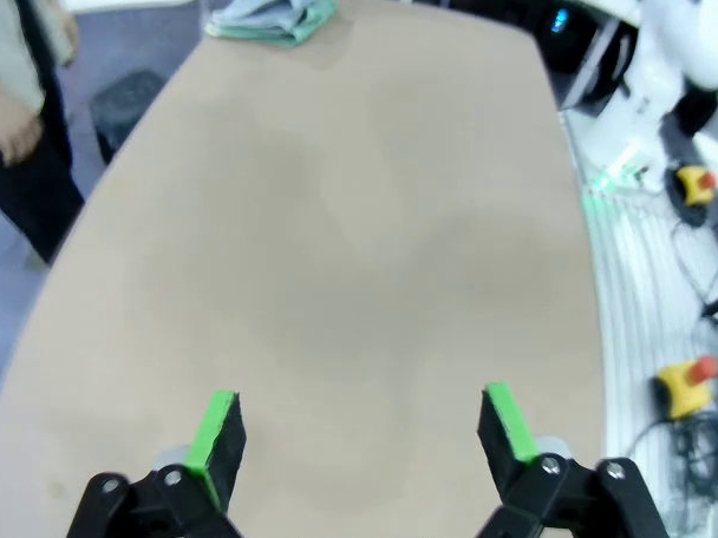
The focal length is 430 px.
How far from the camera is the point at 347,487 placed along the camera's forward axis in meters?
0.314

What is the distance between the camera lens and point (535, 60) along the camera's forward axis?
2.303 feet

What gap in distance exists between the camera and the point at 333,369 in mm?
364

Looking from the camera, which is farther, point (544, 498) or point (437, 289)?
point (437, 289)

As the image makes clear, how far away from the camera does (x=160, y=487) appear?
0.281 ft

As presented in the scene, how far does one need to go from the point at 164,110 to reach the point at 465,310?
1.520ft

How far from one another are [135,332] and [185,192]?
0.169 metres

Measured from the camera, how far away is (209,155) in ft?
1.563

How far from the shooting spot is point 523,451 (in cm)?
9.4

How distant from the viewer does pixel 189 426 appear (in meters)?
0.320

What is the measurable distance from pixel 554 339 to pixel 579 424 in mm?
92

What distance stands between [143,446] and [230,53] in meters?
0.573

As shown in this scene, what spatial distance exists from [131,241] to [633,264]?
77.3 centimetres

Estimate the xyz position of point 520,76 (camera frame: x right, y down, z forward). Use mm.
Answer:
(281, -339, 659)

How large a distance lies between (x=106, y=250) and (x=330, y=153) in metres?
0.277

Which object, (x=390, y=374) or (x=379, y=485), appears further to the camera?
(x=390, y=374)

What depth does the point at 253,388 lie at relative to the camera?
346 millimetres

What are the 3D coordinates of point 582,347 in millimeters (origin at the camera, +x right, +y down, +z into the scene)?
(238, 82, 406)

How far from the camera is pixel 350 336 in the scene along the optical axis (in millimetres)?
382

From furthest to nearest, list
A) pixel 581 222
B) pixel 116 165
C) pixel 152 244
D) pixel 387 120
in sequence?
pixel 387 120, pixel 581 222, pixel 116 165, pixel 152 244

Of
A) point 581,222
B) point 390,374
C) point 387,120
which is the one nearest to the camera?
point 390,374

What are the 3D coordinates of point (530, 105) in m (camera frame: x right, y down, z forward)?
(0.274, -0.263, 0.612)

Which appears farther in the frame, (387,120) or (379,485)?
(387,120)
